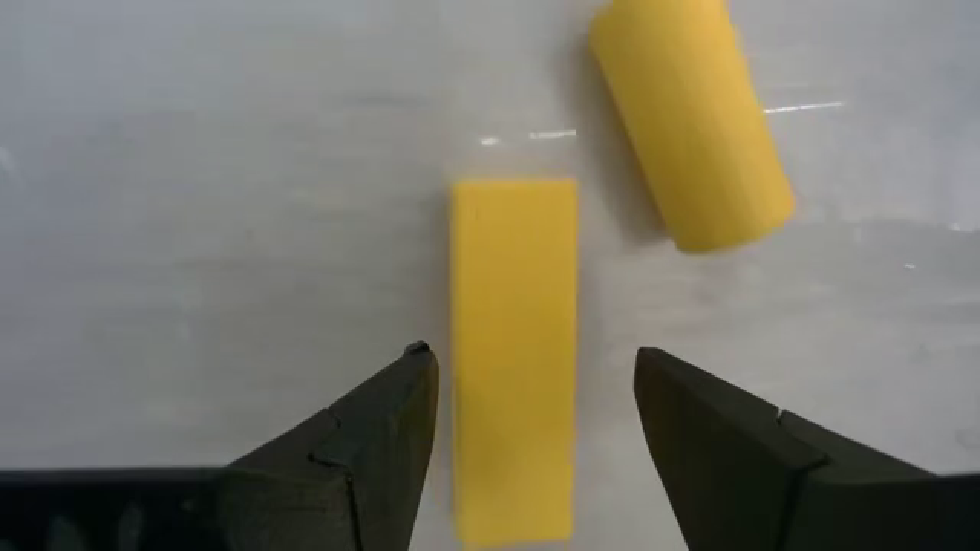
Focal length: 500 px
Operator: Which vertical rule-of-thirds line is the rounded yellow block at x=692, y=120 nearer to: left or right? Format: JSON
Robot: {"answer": "right"}
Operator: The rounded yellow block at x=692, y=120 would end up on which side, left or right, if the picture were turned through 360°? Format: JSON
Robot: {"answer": "right"}
